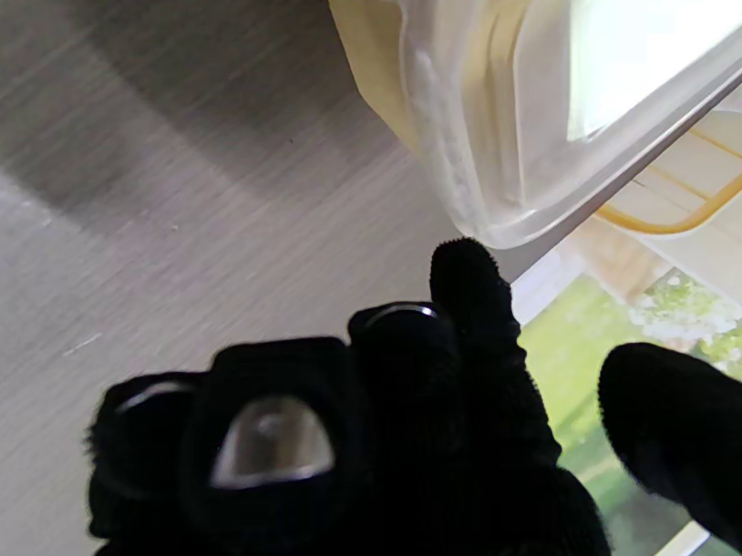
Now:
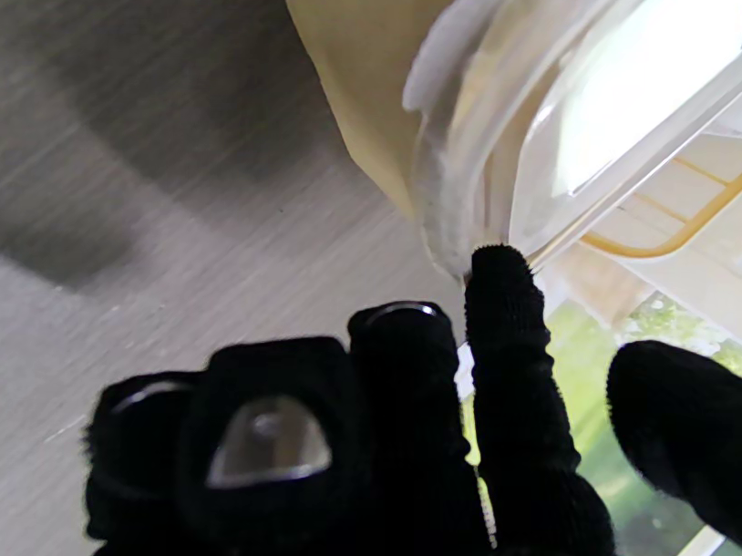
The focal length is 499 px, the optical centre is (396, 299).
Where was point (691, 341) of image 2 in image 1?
[707, 317]
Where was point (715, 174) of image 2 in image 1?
[739, 152]
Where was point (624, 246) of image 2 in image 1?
[642, 222]
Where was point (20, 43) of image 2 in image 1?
out of view
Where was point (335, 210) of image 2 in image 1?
[346, 148]
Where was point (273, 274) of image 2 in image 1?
[284, 210]
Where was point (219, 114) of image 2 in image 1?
[231, 29]
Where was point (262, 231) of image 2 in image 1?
[273, 162]
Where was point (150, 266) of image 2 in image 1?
[164, 184]
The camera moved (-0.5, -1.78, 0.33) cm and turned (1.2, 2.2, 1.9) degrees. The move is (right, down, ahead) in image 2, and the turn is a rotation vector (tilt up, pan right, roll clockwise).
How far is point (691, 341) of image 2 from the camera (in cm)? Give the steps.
In image 1: (707, 317)
Lens distortion: small
Without the rotation = (707, 317) rotated by (-1.2, -2.2, -1.9) degrees = (682, 317)
Parallax in y = 317 - 341 = -24 px
Pixels from centre = 317 - 299 = 18 px
Depth = (focal length · move down - pixels from centre · move ahead) / parallax = (499 · (-1.78) - 18 · 0.33) / (-24) = (-888.22 - 5.94) / (-24) = -894.16 / (-24) = 37.3 cm
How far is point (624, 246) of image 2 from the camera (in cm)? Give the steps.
In image 1: (642, 222)
Lens distortion: small
Without the rotation = (642, 222) rotated by (-1.2, -2.2, -1.9) degrees = (615, 226)
Parallax in y = 226 - 246 = -20 px
Pixels from centre = 226 - 299 = -73 px
Depth = (focal length · move down - pixels from centre · move ahead) / parallax = (499 · (-1.78) - (-73) · 0.33) / (-20) = (-888.22 - (-24.09)) / (-20) = -864.13 / (-20) = 43.2 cm
